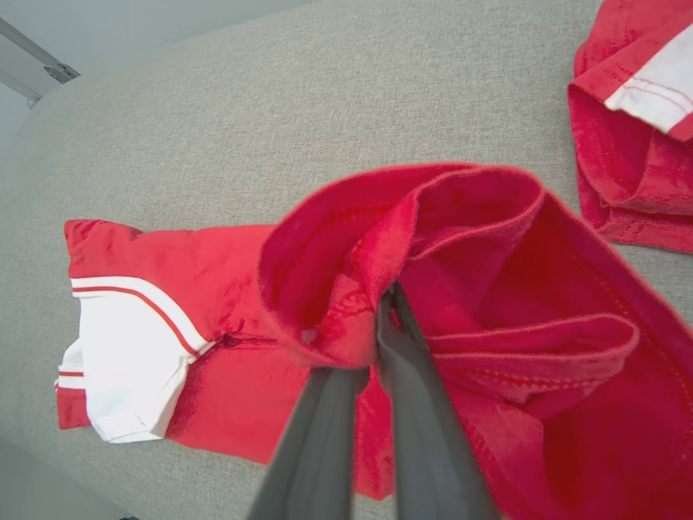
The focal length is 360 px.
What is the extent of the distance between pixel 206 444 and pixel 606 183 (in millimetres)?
266

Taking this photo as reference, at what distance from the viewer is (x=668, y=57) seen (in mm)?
141

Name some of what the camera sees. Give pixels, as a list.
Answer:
- garment (447, 304)

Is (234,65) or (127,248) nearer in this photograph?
(127,248)

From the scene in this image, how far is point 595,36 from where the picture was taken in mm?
169

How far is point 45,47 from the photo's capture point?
88.4cm

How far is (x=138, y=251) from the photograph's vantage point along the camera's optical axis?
0.264m

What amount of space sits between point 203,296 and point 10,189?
0.456 meters

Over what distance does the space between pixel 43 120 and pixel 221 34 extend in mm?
326

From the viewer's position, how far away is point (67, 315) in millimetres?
334

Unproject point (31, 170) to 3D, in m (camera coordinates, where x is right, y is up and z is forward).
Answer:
(-0.412, 0.117, 0.466)

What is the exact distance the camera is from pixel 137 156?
355 mm

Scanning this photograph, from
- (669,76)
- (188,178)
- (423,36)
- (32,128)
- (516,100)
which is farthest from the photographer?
(32,128)

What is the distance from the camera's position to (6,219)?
45.6cm

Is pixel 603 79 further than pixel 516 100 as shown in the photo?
No

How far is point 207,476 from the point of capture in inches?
9.16

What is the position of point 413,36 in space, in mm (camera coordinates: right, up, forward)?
(50, 168, 262)

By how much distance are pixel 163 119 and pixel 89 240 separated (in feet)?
0.489
